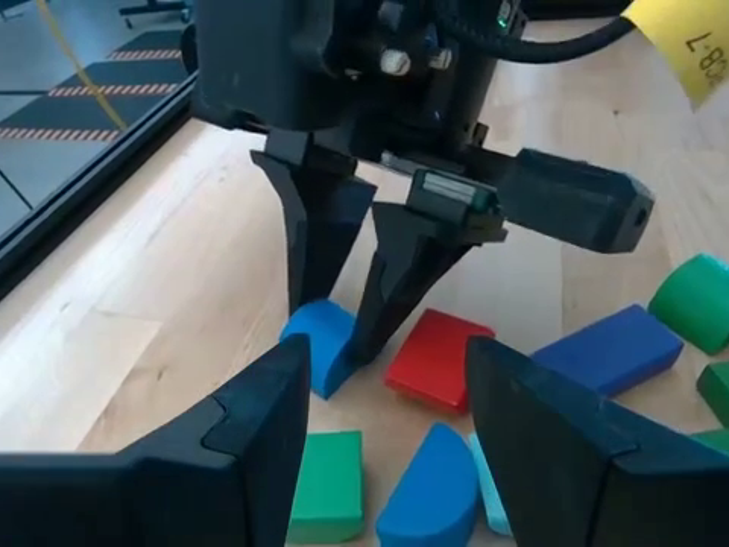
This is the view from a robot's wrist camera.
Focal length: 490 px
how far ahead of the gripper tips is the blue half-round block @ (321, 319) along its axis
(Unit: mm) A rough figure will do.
About 93 mm, forward only.

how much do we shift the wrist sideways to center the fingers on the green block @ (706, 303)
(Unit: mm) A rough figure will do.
132 mm right, roughly.

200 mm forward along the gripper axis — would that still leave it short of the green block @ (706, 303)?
no

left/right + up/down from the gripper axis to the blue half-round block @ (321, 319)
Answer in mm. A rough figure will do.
Move the gripper 20 mm left and 32 mm down.

